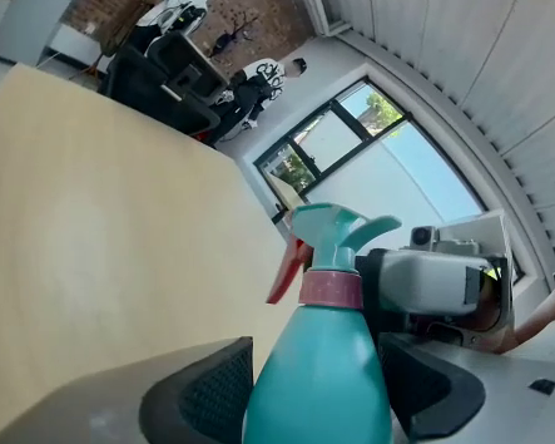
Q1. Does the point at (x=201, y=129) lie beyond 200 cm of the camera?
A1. Nope.

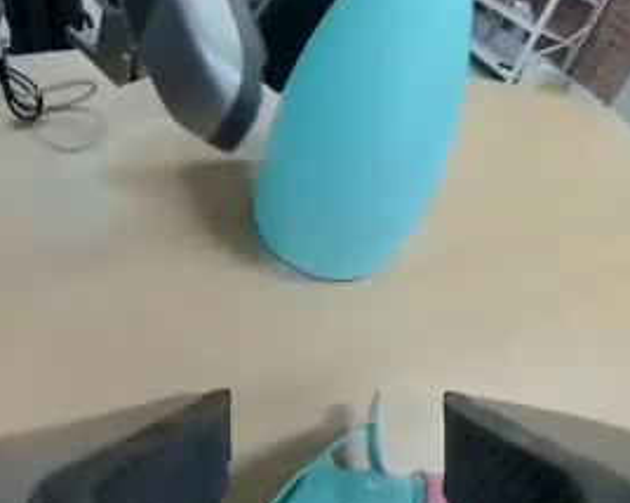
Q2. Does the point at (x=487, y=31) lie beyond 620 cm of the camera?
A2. Nope.

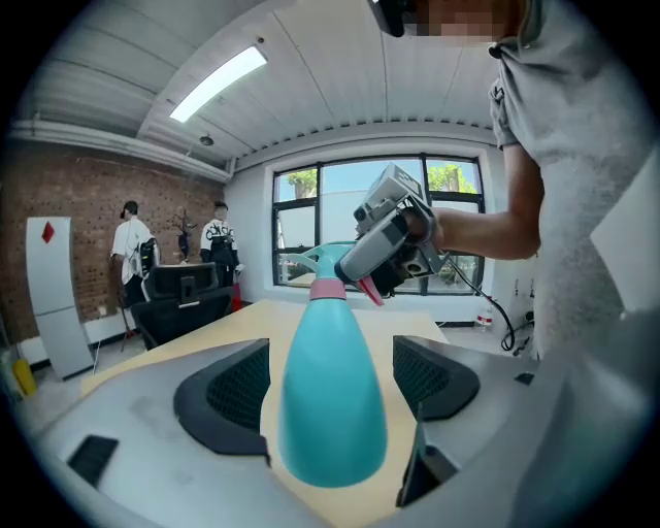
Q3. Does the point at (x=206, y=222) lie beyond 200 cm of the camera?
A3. Yep.

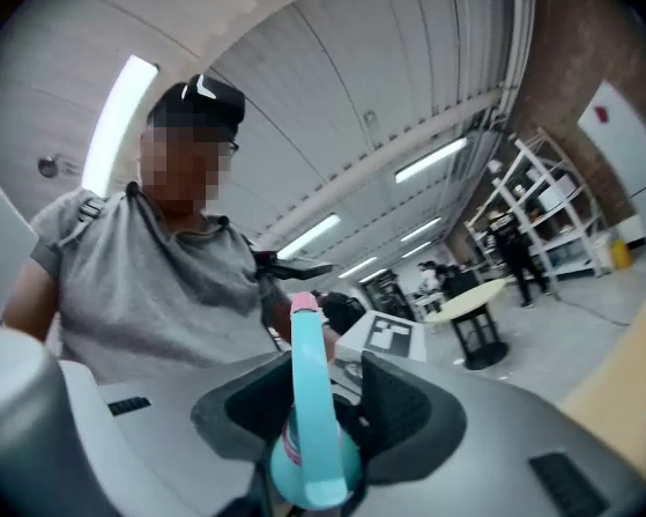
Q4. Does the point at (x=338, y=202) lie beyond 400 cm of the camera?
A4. Nope.

